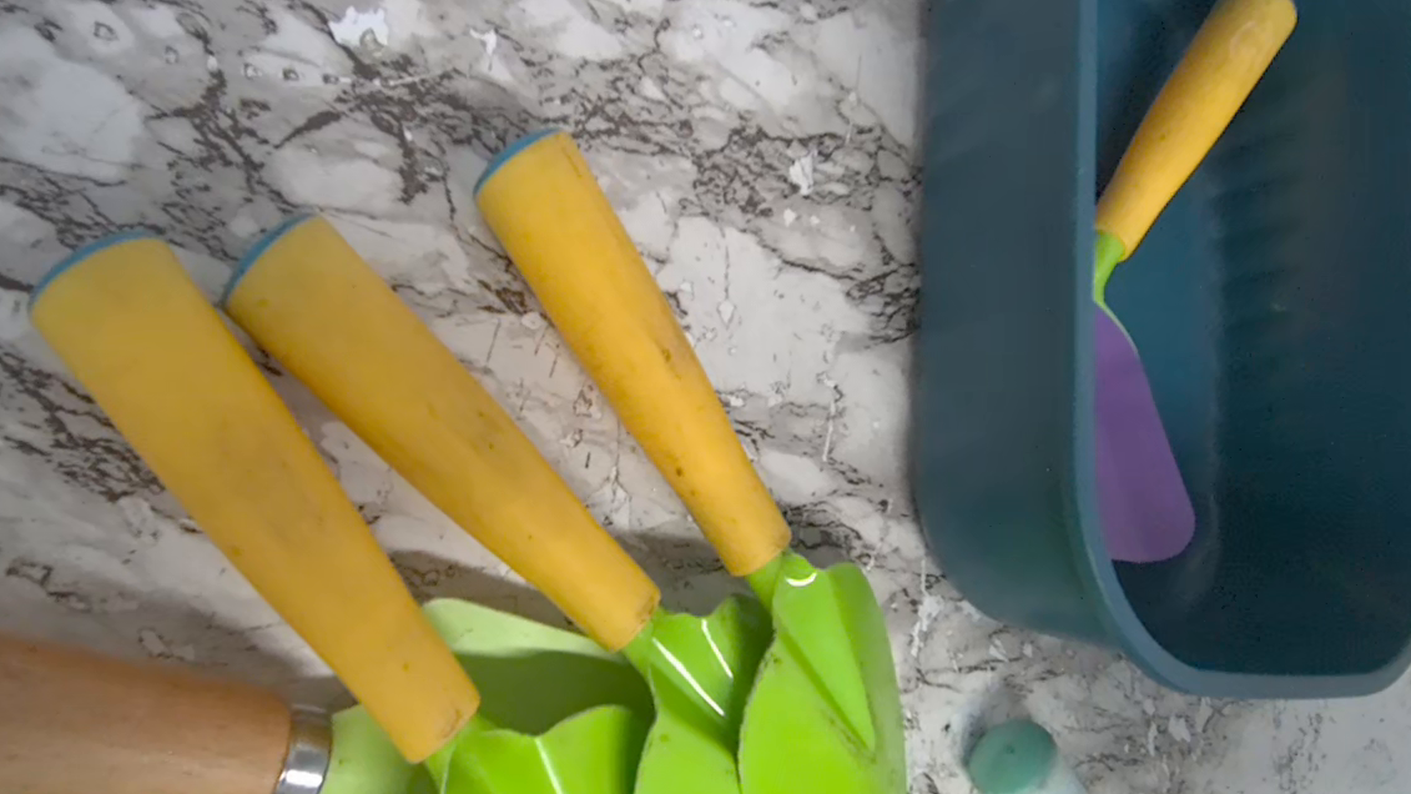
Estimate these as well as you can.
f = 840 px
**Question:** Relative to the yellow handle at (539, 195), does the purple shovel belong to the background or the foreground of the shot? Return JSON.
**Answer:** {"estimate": "the background"}

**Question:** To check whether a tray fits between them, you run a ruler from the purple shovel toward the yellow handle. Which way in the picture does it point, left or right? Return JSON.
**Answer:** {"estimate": "left"}

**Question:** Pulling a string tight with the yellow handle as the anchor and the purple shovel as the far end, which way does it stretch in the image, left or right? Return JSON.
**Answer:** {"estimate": "right"}

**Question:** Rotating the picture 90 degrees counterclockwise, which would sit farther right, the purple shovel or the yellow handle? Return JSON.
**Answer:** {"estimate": "the purple shovel"}

